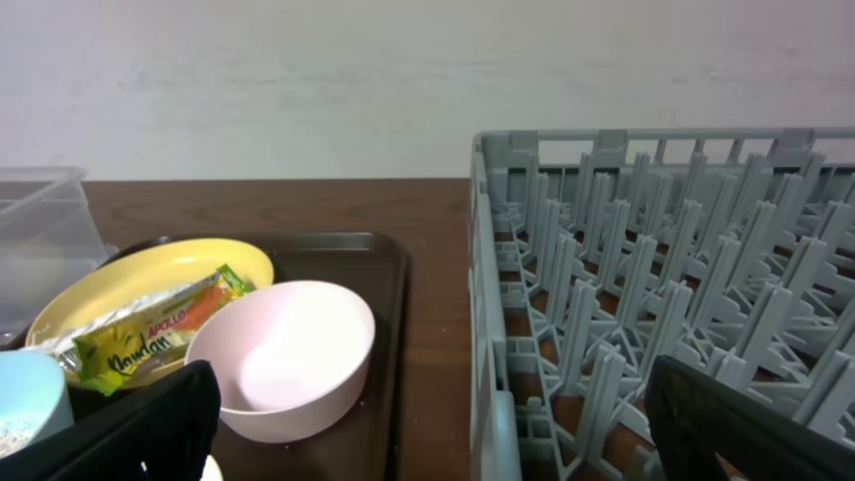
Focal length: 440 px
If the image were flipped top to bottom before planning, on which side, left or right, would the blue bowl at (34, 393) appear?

left

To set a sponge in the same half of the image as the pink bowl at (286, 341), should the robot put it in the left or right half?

left

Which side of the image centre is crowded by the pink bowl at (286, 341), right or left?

left

